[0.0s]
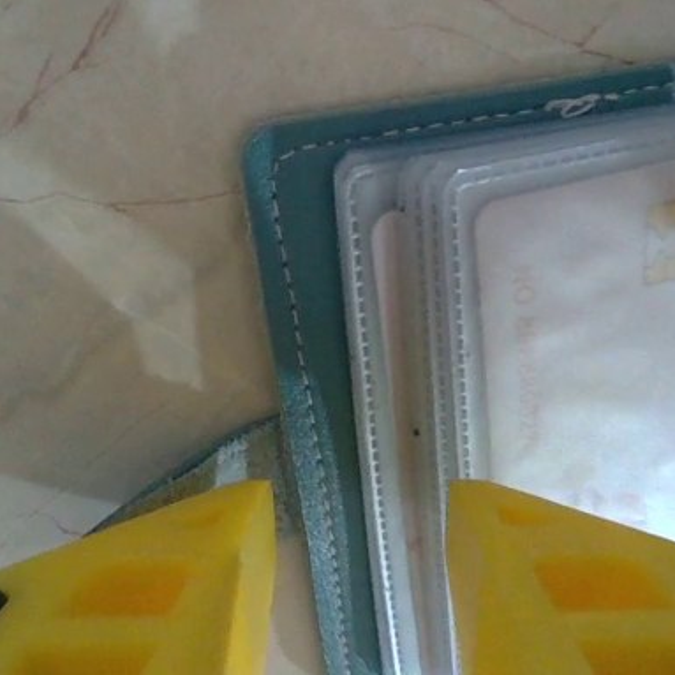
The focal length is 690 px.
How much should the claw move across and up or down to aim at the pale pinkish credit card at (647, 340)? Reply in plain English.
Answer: To line the gripper up with the pale pinkish credit card at (647, 340), it should move 0.039 m right and 0.020 m up.
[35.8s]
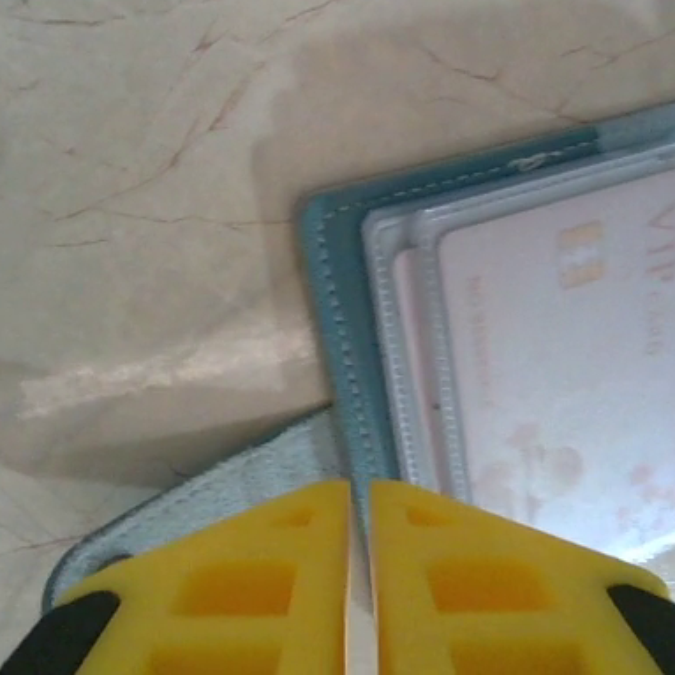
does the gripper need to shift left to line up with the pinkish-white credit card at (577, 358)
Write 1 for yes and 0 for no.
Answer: 0
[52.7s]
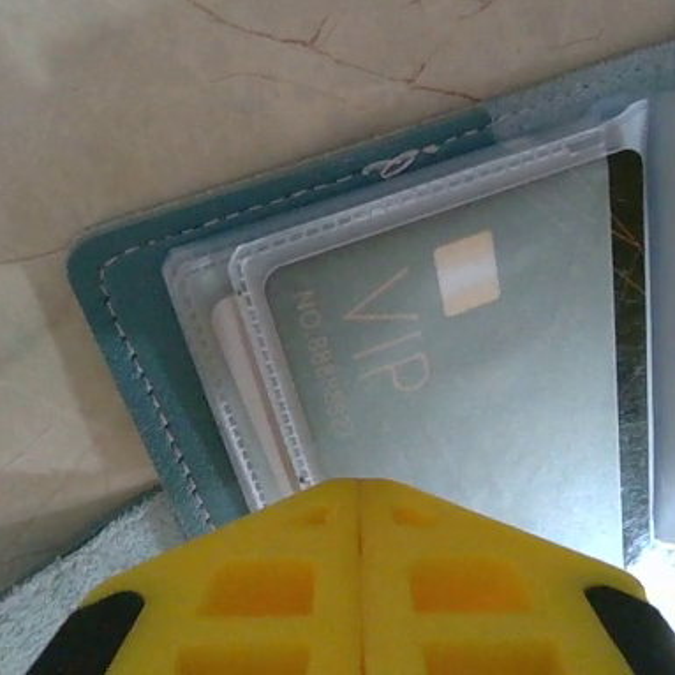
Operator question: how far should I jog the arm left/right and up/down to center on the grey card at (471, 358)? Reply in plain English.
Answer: Before approaching the grey card at (471, 358), the arm must first move 0.016 m right and 0.016 m up.
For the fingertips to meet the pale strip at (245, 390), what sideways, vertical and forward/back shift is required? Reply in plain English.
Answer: The arm brings its fingertips to the pale strip at (245, 390) by translating the gripper 0.015 m left, 0.017 m up and 0.005 m forward.
